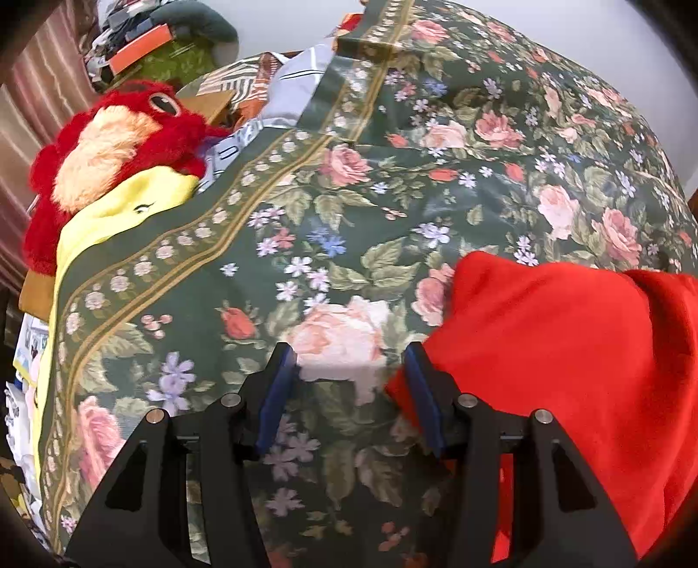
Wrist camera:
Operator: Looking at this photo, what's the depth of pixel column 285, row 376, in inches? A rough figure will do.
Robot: About 4 in.
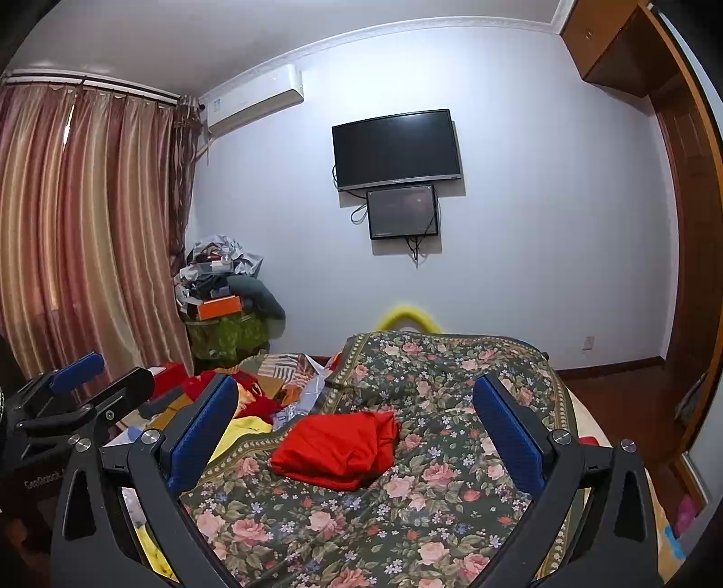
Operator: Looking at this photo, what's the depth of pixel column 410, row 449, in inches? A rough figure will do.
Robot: About 20 in.
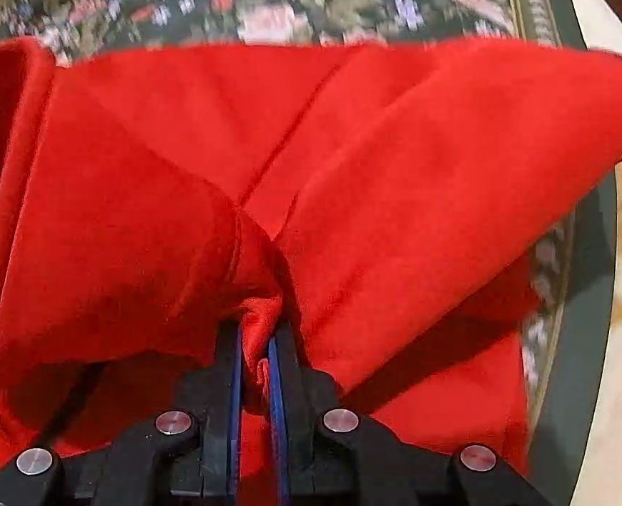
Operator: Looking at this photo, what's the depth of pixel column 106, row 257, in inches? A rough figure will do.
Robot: About 4 in.
